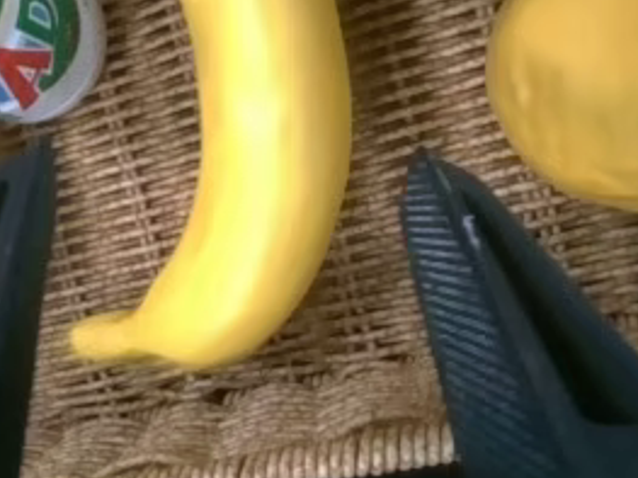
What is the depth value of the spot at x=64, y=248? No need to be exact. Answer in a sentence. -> I'd say 25 cm.
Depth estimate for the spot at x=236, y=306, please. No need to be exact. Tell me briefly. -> Depth: 20 cm.
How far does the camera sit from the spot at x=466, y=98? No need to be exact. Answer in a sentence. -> I'd say 23 cm.
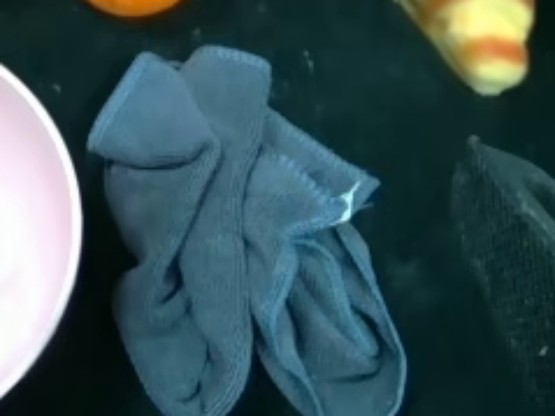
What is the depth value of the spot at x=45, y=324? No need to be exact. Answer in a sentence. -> I'd say 22 cm.
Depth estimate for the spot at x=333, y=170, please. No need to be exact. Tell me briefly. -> Depth: 34 cm.
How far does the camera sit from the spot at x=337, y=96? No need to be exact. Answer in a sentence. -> I'd say 36 cm.
